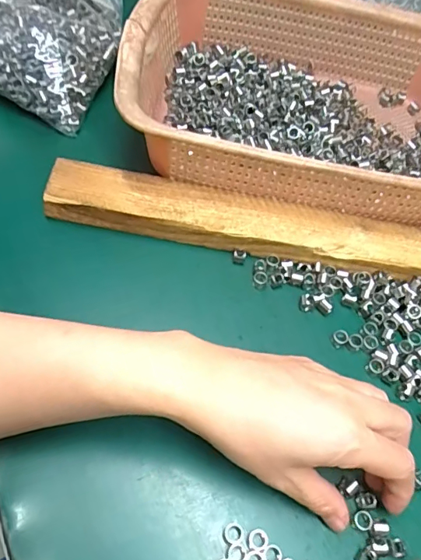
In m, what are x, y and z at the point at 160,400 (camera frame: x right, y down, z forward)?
(-0.024, 0.059, 0.229)

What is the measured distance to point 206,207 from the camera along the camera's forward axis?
1.169ft

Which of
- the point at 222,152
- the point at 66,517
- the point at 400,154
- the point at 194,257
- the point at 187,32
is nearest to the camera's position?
the point at 66,517

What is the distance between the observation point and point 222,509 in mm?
267

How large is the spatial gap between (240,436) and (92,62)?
0.347 m

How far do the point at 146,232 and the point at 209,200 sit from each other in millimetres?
53

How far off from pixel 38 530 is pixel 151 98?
315 millimetres

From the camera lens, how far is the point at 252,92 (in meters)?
0.429

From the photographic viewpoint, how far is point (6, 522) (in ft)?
0.836

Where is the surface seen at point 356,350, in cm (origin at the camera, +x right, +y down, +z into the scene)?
(10.1, 4.9, 32.5)

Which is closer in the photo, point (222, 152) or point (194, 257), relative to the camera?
point (222, 152)

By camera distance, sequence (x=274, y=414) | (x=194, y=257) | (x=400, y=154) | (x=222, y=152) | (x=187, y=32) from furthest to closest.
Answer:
(x=187, y=32) > (x=400, y=154) > (x=194, y=257) > (x=222, y=152) > (x=274, y=414)

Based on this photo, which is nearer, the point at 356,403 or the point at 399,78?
the point at 356,403

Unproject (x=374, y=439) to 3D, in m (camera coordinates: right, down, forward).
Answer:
(0.082, 0.080, 0.231)

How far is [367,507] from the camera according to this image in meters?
0.267

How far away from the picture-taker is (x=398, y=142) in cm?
41.7

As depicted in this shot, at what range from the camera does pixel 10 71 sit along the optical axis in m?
0.404

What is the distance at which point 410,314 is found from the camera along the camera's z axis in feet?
1.098

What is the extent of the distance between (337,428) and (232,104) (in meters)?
0.298

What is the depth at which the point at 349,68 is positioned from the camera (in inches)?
18.18

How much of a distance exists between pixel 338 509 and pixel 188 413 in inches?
4.12

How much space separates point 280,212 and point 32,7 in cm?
27.8
